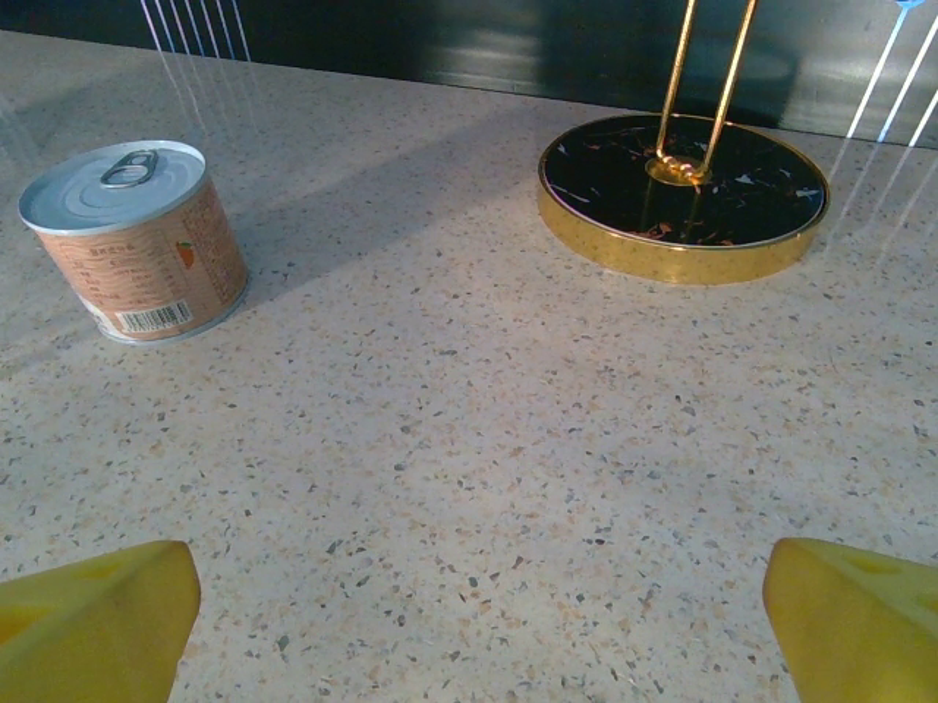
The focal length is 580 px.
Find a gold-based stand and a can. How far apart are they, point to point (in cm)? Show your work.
Gold-based stand: at (676, 198), depth ≈ 29.9 cm
Can: at (128, 218), depth ≈ 22.2 cm
Offset in the image plane ≈ 24.3 cm
Depth offset = 29.9 - 22.2 = 7.7 cm
Straight-line distance = √(offset in the image plane² + depth offset²) = √(24.3² + 7.7²) = 25.5 cm
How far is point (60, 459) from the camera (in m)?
0.217
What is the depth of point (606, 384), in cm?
23.6
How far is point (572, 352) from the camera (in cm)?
24.9
